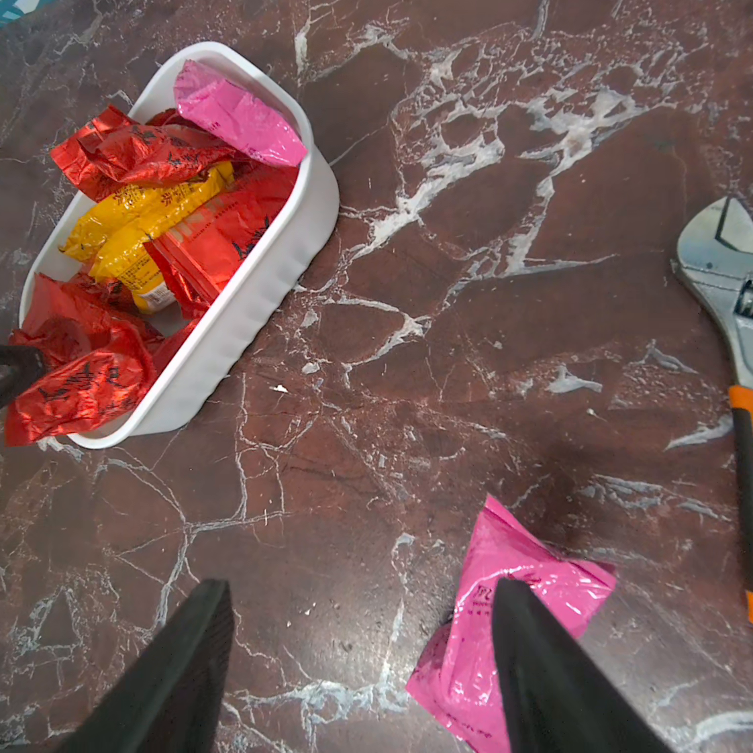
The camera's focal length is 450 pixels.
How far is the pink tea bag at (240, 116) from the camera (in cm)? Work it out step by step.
Real span: about 2.8 cm
Endpoints: (226, 141), (253, 95)
Span in the image = sqrt((253 - 226)^2 + (141 - 95)^2) = 53 px
Distance from the camera = focal length * real span / span in the image = 450 * 2.8 / 53 = 23.8 cm
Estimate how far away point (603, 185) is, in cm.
24.6
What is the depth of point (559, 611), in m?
0.182
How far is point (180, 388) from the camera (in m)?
0.292
